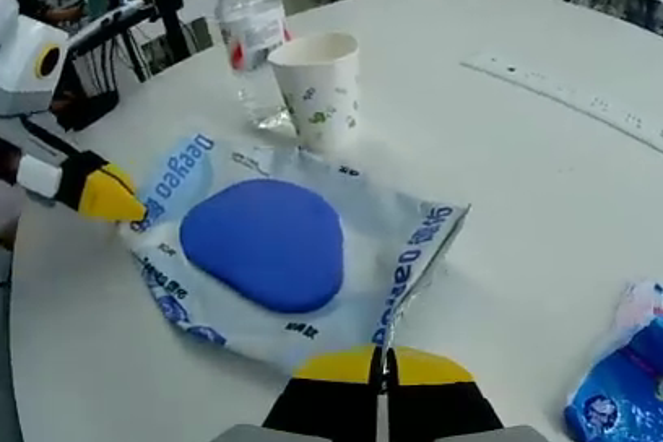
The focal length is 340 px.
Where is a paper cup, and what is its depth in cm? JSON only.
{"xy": [316, 67], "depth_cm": 21.8}
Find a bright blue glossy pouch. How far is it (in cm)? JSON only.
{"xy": [632, 392], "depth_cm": 11.0}
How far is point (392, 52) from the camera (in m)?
0.428
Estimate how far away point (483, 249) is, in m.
0.196
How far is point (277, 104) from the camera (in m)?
0.298
